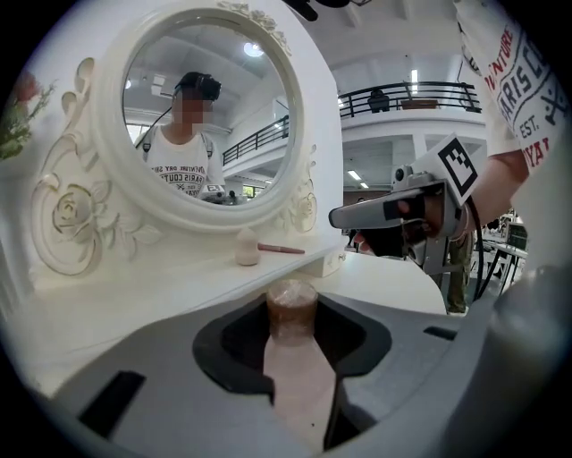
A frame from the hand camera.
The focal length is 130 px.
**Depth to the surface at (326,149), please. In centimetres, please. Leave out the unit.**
57.2

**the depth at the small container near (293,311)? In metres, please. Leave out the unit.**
0.076

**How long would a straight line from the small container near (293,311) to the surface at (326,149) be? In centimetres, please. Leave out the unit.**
67.7

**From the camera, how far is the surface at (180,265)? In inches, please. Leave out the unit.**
7.4

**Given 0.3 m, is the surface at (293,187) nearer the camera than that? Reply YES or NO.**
NO

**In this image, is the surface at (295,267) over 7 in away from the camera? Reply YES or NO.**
YES

